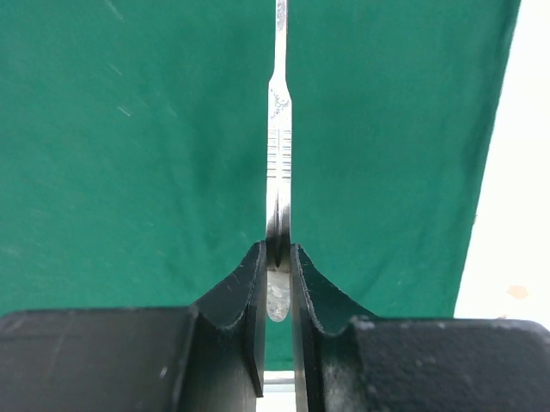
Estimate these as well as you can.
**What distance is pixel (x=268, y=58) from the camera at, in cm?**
~16.9 cm

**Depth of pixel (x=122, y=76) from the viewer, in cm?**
~17.4 cm

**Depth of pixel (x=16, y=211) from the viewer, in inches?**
~8.6 in

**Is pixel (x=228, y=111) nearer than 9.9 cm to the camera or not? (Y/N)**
N

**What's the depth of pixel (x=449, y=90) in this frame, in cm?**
~17.4 cm

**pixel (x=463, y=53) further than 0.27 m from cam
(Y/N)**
N

